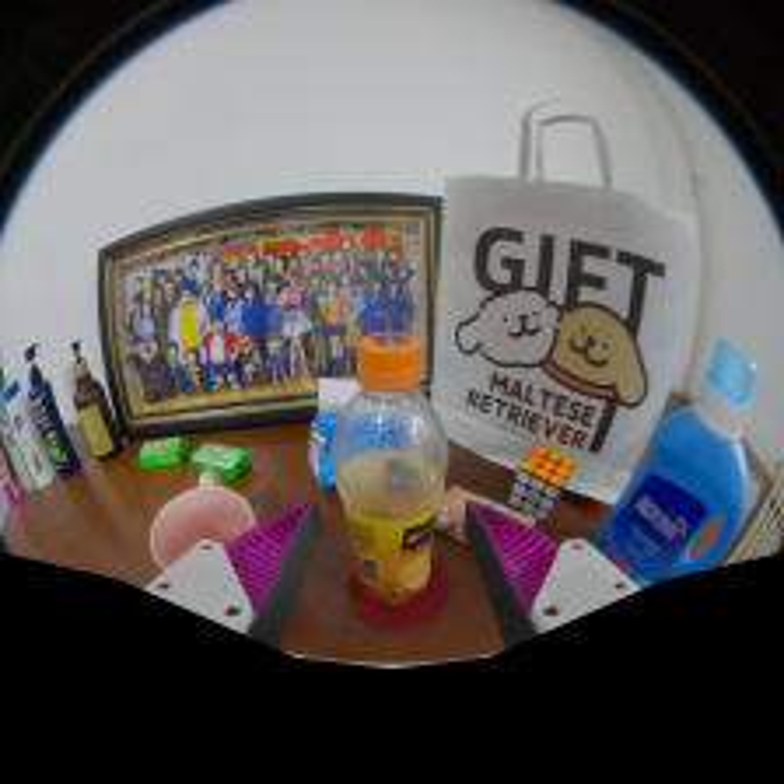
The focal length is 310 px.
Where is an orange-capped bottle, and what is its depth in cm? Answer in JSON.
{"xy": [390, 446], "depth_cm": 14.8}
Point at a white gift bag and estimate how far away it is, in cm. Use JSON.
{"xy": [568, 313], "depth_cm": 27.0}
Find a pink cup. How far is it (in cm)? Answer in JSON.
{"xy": [208, 509], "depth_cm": 20.3}
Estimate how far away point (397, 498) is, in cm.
15.1
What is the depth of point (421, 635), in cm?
18.4
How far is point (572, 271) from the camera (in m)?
0.25
